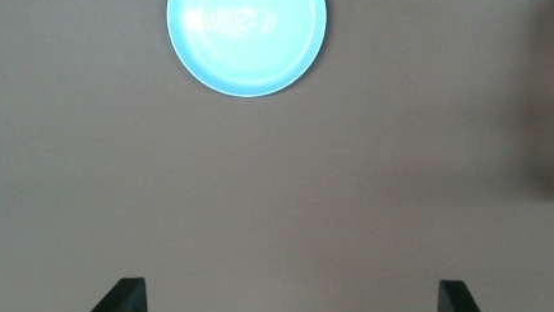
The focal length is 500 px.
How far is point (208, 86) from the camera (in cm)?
58.9
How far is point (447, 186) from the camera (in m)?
0.611
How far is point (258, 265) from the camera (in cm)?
62.9
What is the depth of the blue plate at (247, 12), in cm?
58.5
